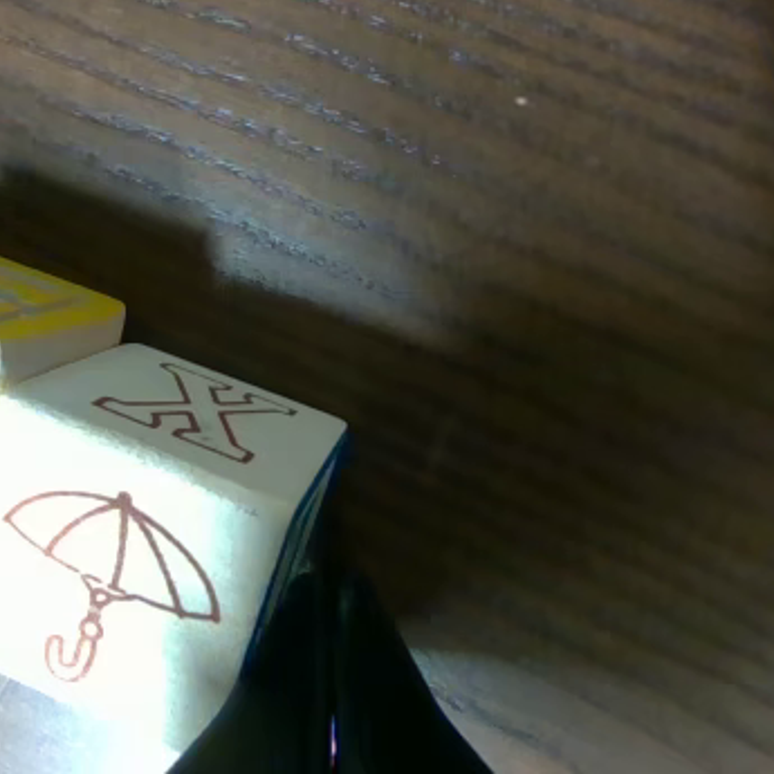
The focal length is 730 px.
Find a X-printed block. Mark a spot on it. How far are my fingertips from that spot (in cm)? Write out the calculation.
Where the fingertips would meet: pixel (315, 634), depth ≈ 9.5 cm
X-printed block: pixel (140, 530), depth ≈ 6.9 cm
Forward = object depth − fingertip depth = 6.9 − 9.5 = -2.6 cm
Right of the fingertips ≈ -1.7 cm
Down from the fingertips ≈ -1.9 cm
Distance = √(forward² + right² + down²) = √((-2.6)² + (-1.7)² + (-1.9)²) = 3.6 cm
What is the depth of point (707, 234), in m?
0.079
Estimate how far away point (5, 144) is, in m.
0.092
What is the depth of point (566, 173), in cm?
8.1
